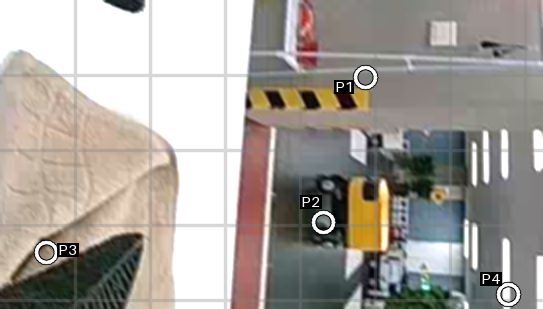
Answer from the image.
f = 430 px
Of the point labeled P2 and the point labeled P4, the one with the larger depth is the point labeled P4.
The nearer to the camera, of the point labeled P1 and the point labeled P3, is the point labeled P3.
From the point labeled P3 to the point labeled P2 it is four hundred sixty-seven centimetres.
